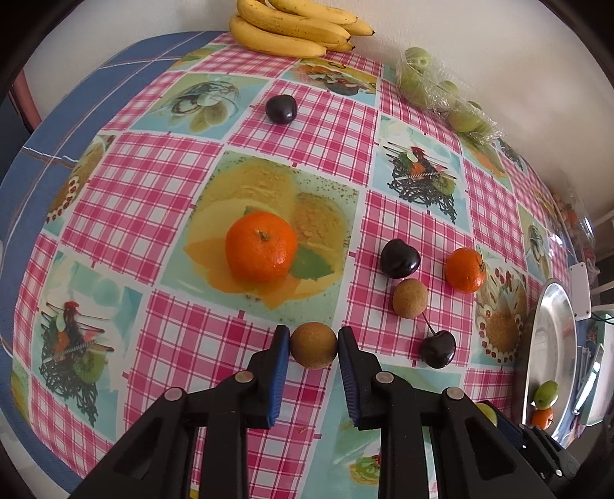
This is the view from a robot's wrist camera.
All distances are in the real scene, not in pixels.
[request] How far off is the spot at pixel (339, 471) from the spot at pixel (314, 72)? Reply in plain English.
[reply] Just about 40.7 centimetres.
[request] What's the camera depth reading for the spot at pixel (243, 257)? Reply in plain English.
[reply] Depth: 11.7 centimetres.
[request] At what distance from the camera does the spot at pixel (447, 106) appear? Reply in plain English.
[reply] Roughly 21.8 centimetres.
